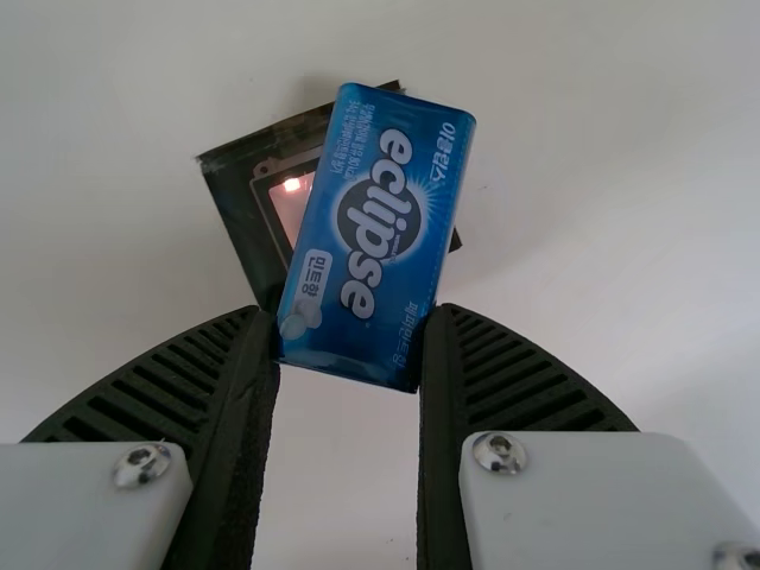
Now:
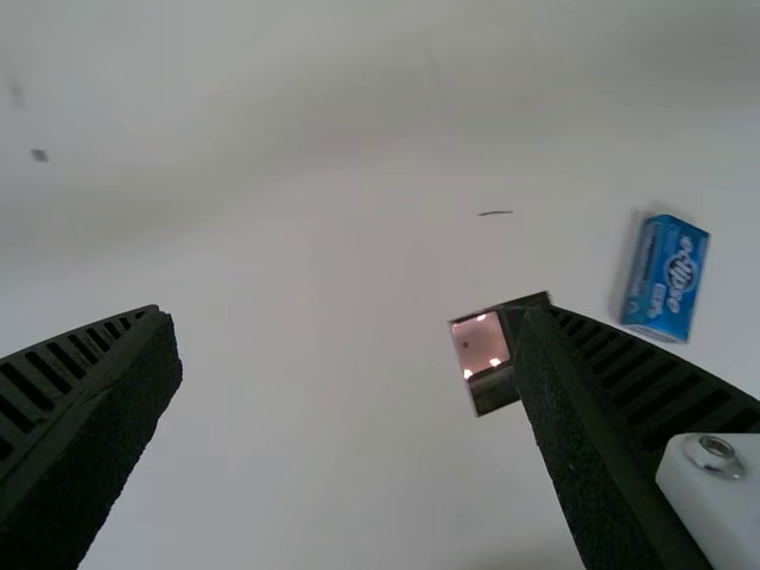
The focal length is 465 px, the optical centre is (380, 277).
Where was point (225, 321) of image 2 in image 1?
out of view
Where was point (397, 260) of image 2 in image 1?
[103, 30]
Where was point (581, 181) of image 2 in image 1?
out of view
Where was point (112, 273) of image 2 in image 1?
out of view
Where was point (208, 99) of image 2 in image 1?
out of view
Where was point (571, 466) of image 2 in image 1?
on the gripper
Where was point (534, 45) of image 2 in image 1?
out of view
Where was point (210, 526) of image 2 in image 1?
out of view
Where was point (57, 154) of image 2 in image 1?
out of view
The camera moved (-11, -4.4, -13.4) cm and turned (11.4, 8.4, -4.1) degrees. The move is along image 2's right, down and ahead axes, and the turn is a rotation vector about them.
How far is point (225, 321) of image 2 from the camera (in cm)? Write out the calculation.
In image 1: out of view, so can't triangulate
Depth by eye ≈ 24.8 cm
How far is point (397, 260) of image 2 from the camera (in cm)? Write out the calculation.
In image 1: (103, 30)
Lens distortion: small
Without the rotation = (103, 30) rotated by (-11.4, -8.4, 4.1) degrees = (48, 100)
Parallax in x = 48 - 397 = -349 px
Pixels from centre = 48 - 380 = -332 px
Depth = (focal length · move right - pixels from centre · move ahead) / parallax = (465 · (-11) - (-332) · (-13.4)) / (-349) = (-5115 - 4448.8) / (-349) = -9563.8 / (-349) = 27.4 cm
